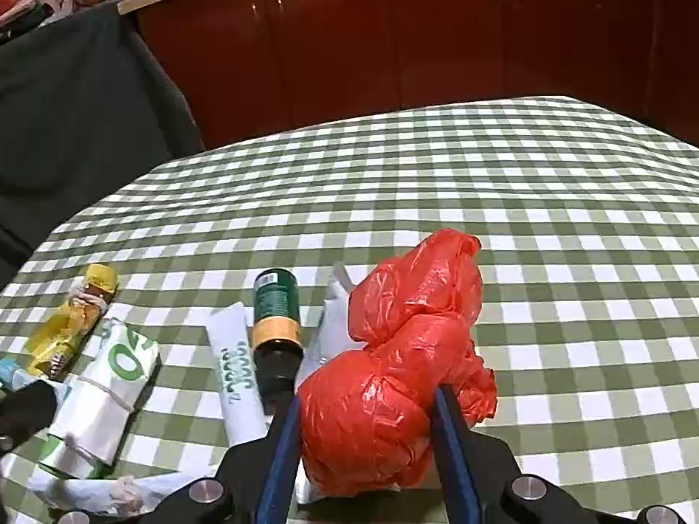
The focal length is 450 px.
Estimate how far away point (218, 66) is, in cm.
108.5
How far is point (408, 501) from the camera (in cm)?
15.2
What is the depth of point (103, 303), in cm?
24.1
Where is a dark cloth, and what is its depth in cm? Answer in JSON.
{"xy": [57, 117], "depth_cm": 99.6}
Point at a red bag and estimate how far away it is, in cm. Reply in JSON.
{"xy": [365, 407], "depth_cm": 11.1}
